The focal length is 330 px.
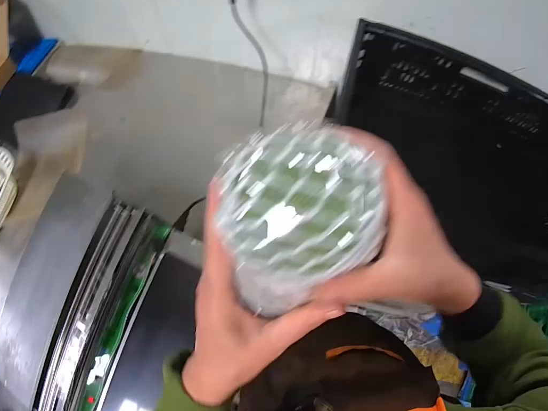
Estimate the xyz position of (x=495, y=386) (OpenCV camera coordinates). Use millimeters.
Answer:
(233, 189, 247)

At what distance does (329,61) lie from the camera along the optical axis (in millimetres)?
798

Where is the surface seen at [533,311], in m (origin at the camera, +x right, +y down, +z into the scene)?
(1.022, 0.403, 0.935)

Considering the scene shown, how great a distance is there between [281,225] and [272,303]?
0.07 meters

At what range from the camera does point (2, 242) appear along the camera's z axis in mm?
688

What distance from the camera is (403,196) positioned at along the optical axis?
0.22 meters

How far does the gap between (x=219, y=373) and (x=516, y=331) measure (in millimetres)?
289

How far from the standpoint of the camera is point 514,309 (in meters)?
0.25

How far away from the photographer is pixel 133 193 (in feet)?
2.83

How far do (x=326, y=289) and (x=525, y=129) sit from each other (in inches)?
29.98

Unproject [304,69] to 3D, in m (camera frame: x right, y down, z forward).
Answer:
(0.079, -0.374, 0.842)

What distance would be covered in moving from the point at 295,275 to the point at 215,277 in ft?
0.22

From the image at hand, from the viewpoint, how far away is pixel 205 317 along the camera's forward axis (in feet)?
0.76

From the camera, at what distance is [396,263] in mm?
210

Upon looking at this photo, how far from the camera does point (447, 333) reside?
29.3 centimetres

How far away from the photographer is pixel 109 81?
0.88 meters

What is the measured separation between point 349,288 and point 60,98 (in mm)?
1133
